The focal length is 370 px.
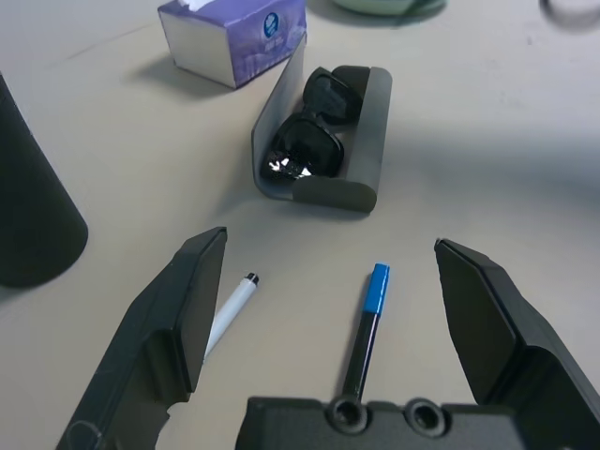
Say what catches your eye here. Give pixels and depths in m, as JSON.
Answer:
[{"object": "purple tissue box", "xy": [235, 40], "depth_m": 0.341}]

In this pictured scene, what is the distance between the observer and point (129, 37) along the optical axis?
0.465 metres

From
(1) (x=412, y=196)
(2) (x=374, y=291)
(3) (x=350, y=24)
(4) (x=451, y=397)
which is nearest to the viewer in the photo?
(4) (x=451, y=397)

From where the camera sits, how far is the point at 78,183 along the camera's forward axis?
11.67 inches

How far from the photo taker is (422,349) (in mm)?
197

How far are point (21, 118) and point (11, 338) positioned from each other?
0.126m

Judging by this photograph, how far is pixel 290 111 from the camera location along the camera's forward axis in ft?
1.090

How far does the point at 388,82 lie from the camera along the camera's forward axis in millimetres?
330

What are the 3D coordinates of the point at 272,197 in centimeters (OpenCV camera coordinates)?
(-2.0, -2.2, 27.4)

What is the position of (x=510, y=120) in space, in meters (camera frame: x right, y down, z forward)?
(0.189, -0.096, 0.329)

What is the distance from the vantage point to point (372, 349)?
198mm

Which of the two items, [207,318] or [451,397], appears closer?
[207,318]

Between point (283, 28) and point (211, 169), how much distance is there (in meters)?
0.192

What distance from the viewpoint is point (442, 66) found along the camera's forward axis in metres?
0.395

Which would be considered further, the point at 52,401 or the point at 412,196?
the point at 412,196

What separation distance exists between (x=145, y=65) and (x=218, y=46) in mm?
124

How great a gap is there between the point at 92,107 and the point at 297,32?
23.1cm

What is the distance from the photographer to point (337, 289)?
0.733 feet
